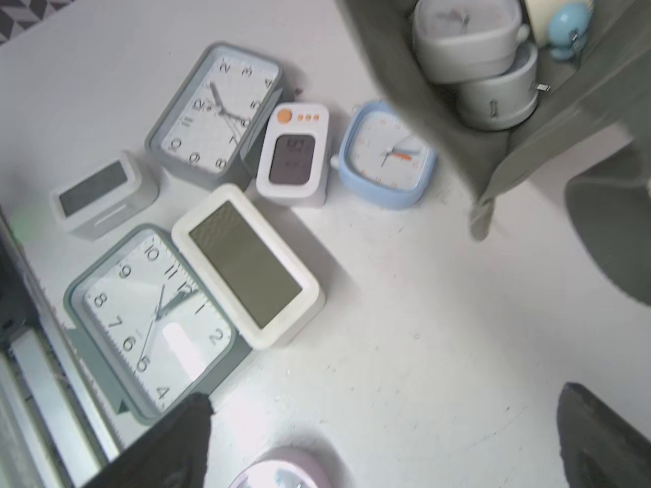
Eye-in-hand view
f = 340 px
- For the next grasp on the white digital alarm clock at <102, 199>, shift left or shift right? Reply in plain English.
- To grasp the white digital alarm clock at <102, 199>, the jaws have to slide left.
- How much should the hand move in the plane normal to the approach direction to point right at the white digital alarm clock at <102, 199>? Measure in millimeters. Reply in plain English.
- The alignment correction needed for the white digital alarm clock at <102, 199> in gripper coordinates is 248 mm to the left and 54 mm down.
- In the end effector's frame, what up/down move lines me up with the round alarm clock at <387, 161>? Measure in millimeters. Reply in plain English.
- For the arm to point straight at the round alarm clock at <387, 161>, its up/down shift in the tool frame is 29 mm down.
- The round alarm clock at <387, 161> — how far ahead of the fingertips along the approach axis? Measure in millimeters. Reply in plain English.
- The axial distance from the jaws to the round alarm clock at <387, 161> is 279 mm.
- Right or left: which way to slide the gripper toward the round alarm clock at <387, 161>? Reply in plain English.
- The round alarm clock at <387, 161> lies to the gripper's right.
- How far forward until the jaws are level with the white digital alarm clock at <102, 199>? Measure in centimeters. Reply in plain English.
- Measured along the approach axis, the fingertips are short of the white digital alarm clock at <102, 199> by 24.2 cm.
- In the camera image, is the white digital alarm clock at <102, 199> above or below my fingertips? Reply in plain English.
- In the camera image, the white digital alarm clock at <102, 199> is above the fingertips.
